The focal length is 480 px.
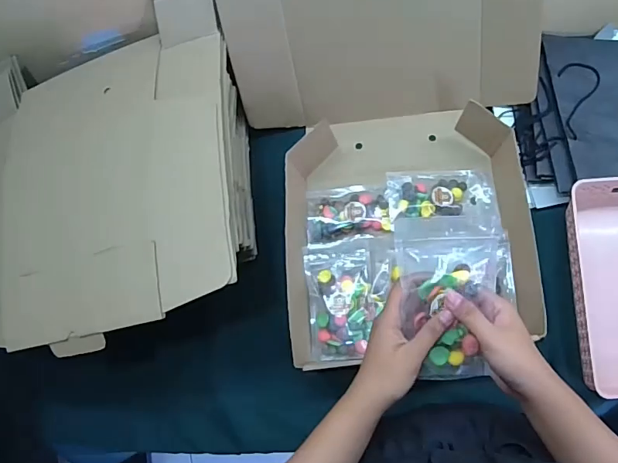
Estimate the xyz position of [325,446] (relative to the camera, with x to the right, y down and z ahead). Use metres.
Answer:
(0.006, 0.205, 0.424)

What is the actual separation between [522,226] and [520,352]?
26.1 cm

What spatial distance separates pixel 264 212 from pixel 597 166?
53.5 cm

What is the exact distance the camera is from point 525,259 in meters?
0.592

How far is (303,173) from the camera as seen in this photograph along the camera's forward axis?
75.9cm

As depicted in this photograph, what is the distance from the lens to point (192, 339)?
0.726 m

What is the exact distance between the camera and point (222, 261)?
537mm

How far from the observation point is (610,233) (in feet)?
2.115

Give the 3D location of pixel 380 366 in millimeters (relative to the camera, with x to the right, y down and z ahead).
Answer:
(64, 127, 432)

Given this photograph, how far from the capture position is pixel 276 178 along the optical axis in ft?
2.601

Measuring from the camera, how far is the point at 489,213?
0.687m

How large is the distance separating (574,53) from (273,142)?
560 mm

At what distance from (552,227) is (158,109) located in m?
0.624

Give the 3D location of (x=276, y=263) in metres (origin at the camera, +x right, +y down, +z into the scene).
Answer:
(-0.052, 0.050, 0.747)

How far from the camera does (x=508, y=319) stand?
16.15 inches

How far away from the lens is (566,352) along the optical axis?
0.604 m
